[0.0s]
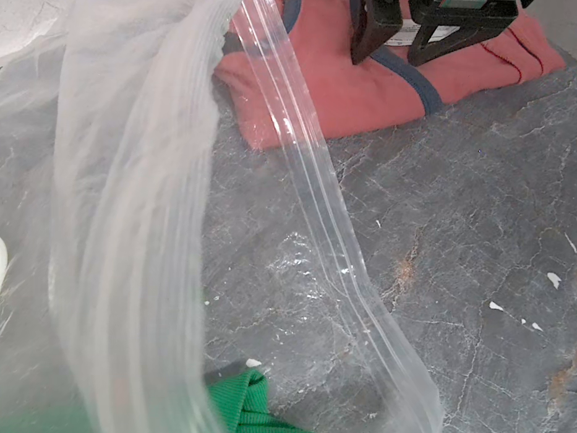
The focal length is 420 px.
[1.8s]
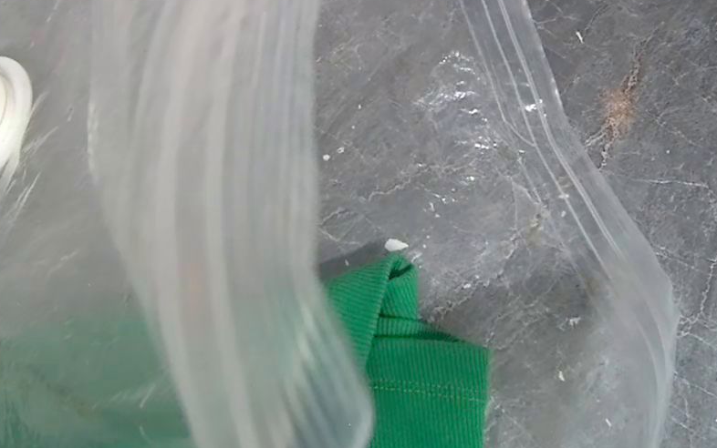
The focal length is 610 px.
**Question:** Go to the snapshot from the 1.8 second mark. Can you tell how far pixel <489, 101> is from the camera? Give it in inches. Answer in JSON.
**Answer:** {"value_in": 11.2}

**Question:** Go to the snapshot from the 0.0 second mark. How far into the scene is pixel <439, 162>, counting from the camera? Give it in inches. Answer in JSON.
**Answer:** {"value_in": 14.3}

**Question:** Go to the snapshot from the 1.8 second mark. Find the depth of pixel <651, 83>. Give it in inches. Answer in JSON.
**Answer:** {"value_in": 11.5}

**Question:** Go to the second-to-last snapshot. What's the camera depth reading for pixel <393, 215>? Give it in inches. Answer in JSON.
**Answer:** {"value_in": 12.9}

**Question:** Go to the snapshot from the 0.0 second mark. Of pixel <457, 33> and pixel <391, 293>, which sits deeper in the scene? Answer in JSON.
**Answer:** {"value": "pixel <457, 33>"}

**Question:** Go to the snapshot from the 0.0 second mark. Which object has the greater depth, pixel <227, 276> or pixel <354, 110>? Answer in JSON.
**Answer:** {"value": "pixel <354, 110>"}

